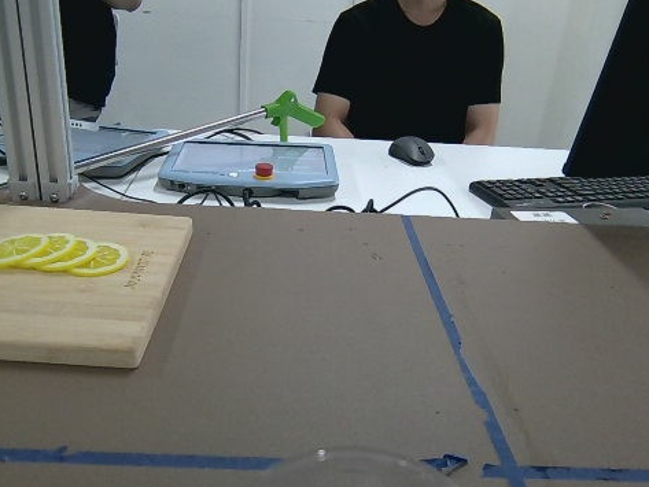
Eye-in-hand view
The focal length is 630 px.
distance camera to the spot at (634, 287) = 62 centimeters
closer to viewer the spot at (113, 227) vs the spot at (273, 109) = the spot at (113, 227)
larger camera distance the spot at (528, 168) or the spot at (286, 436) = the spot at (528, 168)
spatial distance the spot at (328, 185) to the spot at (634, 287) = 53 centimeters
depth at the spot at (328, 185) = 104 centimeters
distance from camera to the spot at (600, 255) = 68 centimeters
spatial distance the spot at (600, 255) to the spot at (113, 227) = 50 centimeters
